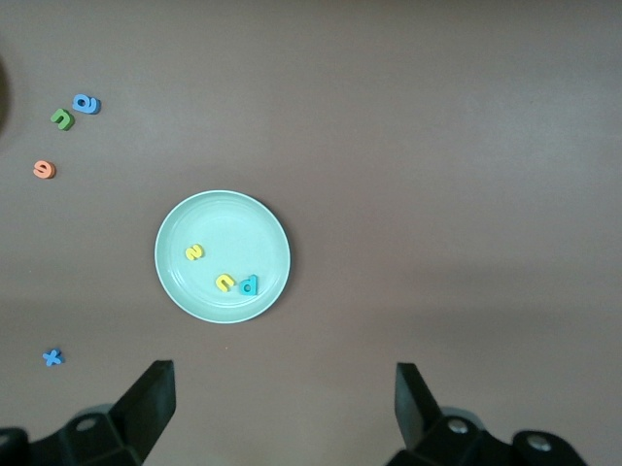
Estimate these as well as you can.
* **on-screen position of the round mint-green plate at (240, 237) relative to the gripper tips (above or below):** above
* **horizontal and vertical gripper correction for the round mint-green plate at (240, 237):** left by 9 cm / up by 1 cm
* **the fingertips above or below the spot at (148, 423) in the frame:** above
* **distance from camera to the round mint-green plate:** 56 cm
